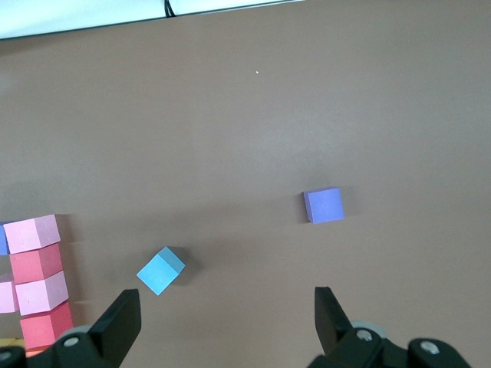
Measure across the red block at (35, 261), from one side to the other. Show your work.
Physical size ≈ 6.2 cm
Edge pixels: (33, 249), (40, 280)
Apparent size = sqrt((40 - 33)^2 + (280 - 249)^2) = 32 px
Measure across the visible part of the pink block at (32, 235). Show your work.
Physical size ≈ 5.9 cm
Edge pixels: (29, 219), (35, 249)
Apparent size = sqrt((35 - 29)^2 + (249 - 219)^2) = 31 px
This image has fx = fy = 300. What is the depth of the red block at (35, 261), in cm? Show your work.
Depth = focal length * physical size / apparent size = 300 * 6.2 / 32 = 58.1 cm
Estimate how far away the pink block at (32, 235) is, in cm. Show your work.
Depth = focal length * physical size / apparent size = 300 * 5.9 / 31 = 57.1 cm
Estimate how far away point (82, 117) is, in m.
0.621
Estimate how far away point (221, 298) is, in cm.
63.3
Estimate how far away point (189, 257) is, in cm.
63.0
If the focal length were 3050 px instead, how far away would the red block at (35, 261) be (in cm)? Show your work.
Depth = focal length * physical size / apparent size = 3050 * 6.2 / 32 = 590.9 cm
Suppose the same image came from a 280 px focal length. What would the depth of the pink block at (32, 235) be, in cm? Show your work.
Depth = focal length * physical size / apparent size = 280 * 5.9 / 31 = 53.3 cm
